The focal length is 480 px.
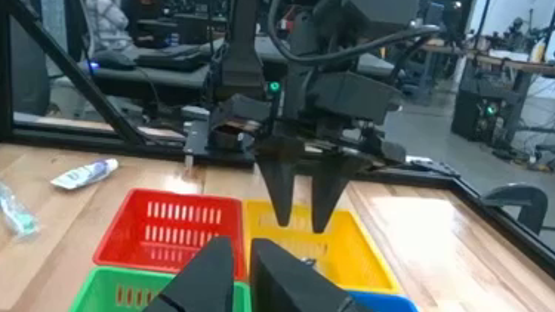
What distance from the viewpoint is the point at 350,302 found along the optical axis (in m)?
0.074

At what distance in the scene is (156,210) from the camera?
1.549 feet

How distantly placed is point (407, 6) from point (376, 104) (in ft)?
0.255

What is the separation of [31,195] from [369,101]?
40.7cm

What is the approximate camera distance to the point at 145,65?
119.3 centimetres

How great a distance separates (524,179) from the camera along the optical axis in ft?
11.856

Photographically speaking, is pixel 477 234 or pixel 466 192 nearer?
pixel 477 234

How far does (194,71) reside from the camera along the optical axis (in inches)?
47.41

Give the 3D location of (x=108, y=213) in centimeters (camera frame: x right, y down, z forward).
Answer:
(-19.6, 6.7, 53.4)

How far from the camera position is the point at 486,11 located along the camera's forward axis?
15.680 feet

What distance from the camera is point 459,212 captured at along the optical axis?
27.91 inches

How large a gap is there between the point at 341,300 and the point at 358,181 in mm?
718

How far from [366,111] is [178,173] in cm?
36.9

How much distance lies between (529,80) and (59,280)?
14.168 feet

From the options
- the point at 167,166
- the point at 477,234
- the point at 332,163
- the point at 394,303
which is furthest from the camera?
the point at 167,166

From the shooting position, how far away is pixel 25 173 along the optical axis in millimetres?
605

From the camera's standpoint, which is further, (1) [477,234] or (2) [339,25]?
(1) [477,234]

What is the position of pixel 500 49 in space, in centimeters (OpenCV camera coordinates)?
(192.2, -92.4, 455.0)

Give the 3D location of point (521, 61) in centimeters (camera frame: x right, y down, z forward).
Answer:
(183.1, -71.5, 398.2)

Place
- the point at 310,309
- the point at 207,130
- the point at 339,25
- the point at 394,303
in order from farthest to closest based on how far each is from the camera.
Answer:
the point at 207,130 > the point at 339,25 > the point at 394,303 > the point at 310,309

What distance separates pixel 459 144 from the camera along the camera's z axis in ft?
14.395

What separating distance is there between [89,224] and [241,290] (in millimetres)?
247

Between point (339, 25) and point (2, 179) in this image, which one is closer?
point (339, 25)
